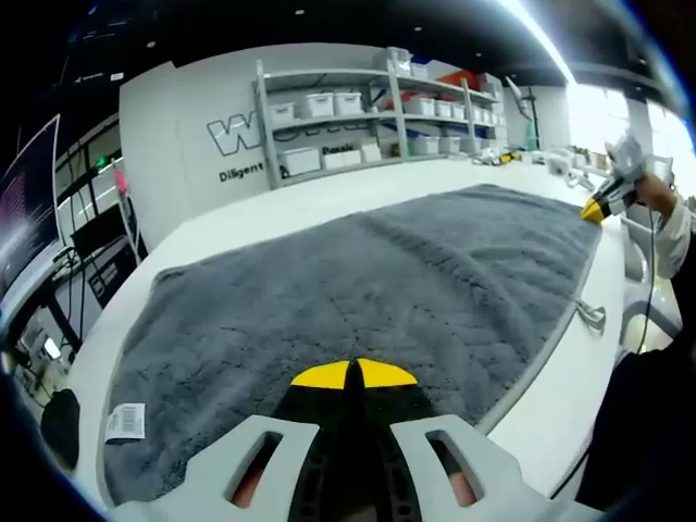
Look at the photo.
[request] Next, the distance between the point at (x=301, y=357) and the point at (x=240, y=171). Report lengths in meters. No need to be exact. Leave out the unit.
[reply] 2.7
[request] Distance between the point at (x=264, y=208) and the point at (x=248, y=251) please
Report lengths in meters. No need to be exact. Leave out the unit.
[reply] 0.4
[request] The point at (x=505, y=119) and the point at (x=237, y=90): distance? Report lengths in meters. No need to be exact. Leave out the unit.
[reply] 4.9
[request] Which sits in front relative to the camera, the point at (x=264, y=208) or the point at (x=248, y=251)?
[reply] point at (x=248, y=251)
